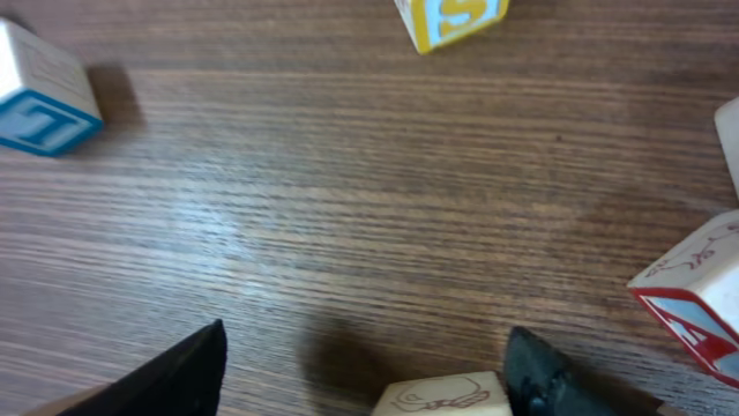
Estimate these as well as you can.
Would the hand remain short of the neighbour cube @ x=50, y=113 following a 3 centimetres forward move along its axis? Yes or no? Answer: Yes.
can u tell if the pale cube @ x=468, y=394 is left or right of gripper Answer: right
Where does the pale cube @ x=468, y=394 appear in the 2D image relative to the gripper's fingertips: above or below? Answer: Below.
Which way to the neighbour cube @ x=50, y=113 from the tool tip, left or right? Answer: left
